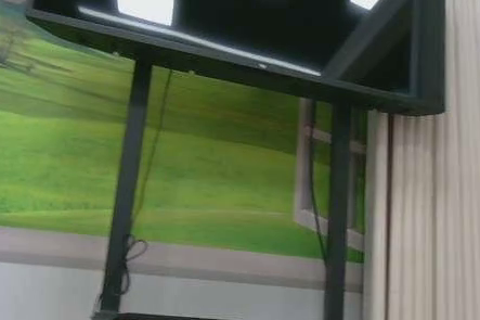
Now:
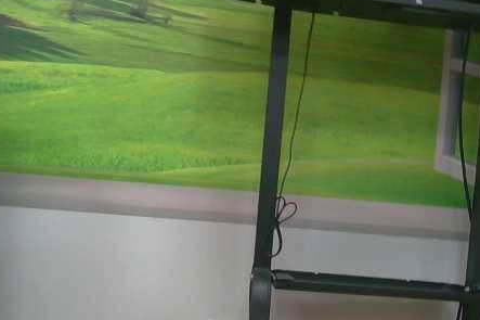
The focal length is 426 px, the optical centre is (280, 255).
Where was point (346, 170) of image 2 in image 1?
[207, 220]
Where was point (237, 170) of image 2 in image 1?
[94, 216]
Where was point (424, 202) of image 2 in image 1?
[283, 252]
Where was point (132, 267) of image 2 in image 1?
out of view
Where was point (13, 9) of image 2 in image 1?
out of view
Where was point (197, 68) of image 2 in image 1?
[58, 115]
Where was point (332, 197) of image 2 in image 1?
[192, 245]
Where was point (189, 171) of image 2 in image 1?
[39, 214]
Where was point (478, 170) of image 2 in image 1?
[329, 222]
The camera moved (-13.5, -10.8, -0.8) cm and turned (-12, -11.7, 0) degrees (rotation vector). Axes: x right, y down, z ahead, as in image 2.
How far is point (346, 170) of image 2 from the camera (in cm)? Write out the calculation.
In image 1: (207, 220)
Lens distortion: small
With the camera's turn undone = (207, 220) rotated by (12, 11.7, 0) degrees = (294, 128)
Disparity in x = 294 - 346 = -52 px
Pixels from centre = 294 - 280 = 14 px
Depth = (focal length × move right - pixels from centre × move ahead) / disparity = (426 × (-13.5) - 14 × (-0.8)) / (-52) = (-5751 - (-11.2)) / (-52) = -5739.8 / (-52) = 110.4 cm
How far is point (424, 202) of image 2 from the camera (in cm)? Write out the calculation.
In image 1: (283, 252)
Lens distortion: small
With the camera's turn undone = (283, 252) rotated by (12, 11.7, 0) degrees = (373, 160)
Disparity in x = 373 - 424 = -51 px
Pixels from centre = 373 - 280 = 93 px
Depth = (focal length × move right - pixels from centre × move ahead) / disparity = (426 × (-13.5) - 93 × (-0.8)) / (-51) = (-5751 - (-74.4)) / (-51) = -5676.6 / (-51) = 111.3 cm
